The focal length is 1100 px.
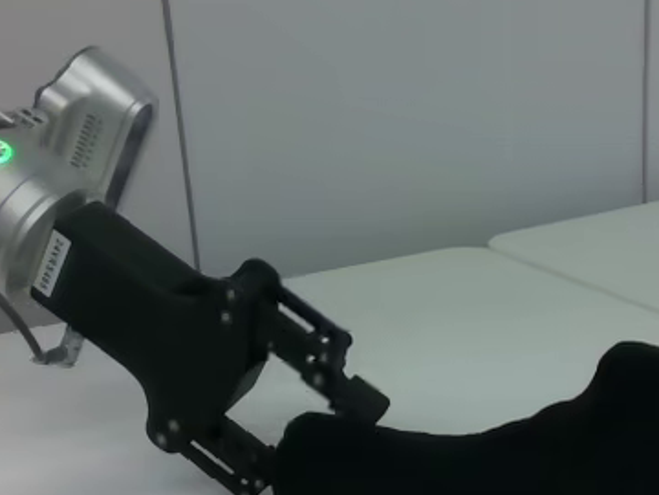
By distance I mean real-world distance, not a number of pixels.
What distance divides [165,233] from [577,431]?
426 millimetres

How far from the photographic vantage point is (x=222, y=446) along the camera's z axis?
0.472 metres

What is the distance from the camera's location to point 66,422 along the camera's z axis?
1.950 ft

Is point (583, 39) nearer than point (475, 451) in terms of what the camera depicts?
No

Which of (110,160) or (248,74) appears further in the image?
(248,74)

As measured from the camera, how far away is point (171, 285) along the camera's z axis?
0.449 m

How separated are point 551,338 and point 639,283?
0.392 ft

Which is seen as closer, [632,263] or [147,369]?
[147,369]

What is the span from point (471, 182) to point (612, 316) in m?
0.271

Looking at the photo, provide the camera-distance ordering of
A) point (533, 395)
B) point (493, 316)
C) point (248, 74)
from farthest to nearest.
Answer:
point (248, 74) > point (493, 316) > point (533, 395)

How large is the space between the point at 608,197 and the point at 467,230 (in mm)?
140

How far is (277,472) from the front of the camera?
18.94 inches

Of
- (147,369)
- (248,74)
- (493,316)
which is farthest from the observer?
(248,74)

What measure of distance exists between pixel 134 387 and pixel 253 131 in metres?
0.279

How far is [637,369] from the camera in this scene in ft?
1.780

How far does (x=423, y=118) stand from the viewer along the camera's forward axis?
89.7cm

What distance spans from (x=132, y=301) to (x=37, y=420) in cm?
18.4

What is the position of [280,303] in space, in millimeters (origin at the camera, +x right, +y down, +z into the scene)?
(-20, 23, 461)

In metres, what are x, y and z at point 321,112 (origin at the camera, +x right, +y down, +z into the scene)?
(-0.006, -0.105, 0.866)

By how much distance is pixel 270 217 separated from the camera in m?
0.871

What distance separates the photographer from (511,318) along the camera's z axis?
692 mm

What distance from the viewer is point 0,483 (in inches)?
20.78

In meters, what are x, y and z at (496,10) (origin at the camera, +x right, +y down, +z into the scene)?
(0.135, -0.191, 0.896)
